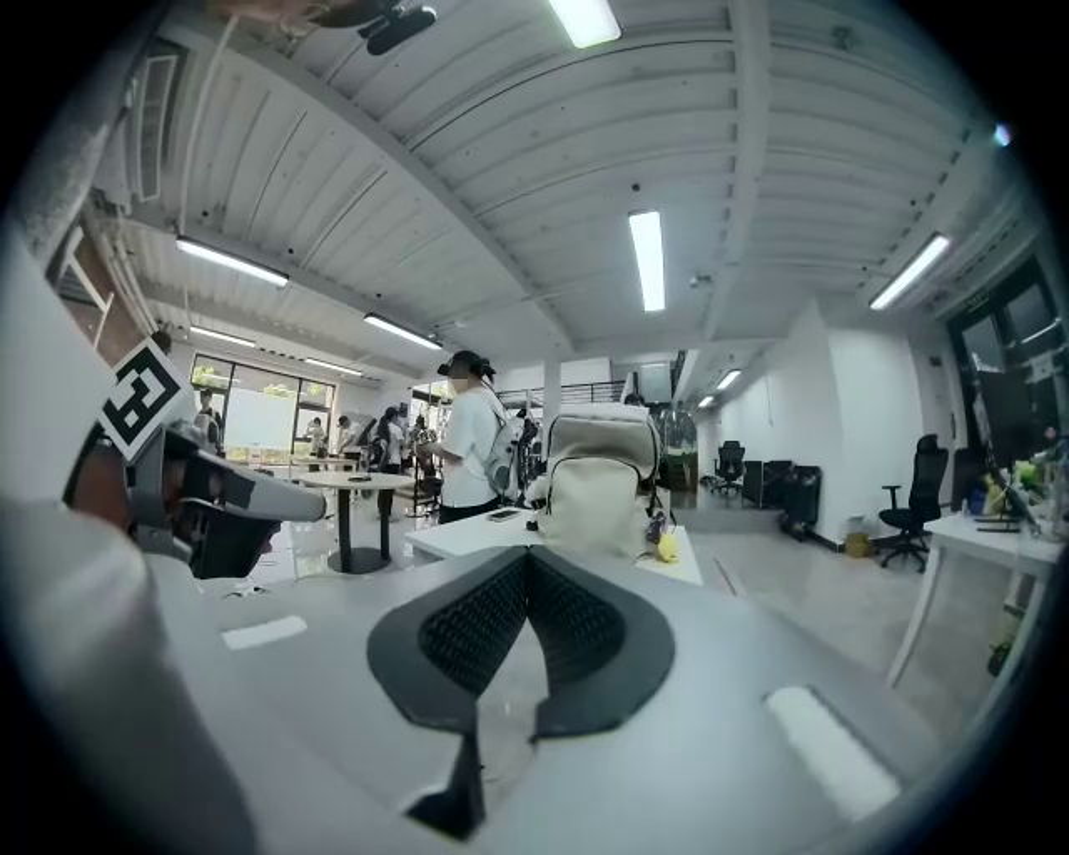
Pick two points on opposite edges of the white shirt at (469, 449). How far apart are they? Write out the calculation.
Physical size ≈ 60.2 cm
Endpoints: (466, 506), (473, 389)
Apparent size = √((473 − 466)² + (506 − 389)²) = 117 px
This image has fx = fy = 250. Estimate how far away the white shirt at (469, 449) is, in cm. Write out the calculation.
Distance = focal length × physical size ÷ apparent size = 250 × 60.2 ÷ 117 = 128.6 cm
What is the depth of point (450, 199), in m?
1.436
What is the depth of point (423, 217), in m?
1.658
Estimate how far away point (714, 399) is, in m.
4.518
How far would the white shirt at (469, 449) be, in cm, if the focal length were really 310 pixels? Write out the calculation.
Distance = focal length × physical size ÷ apparent size = 310 × 60.2 ÷ 117 = 159.5 cm
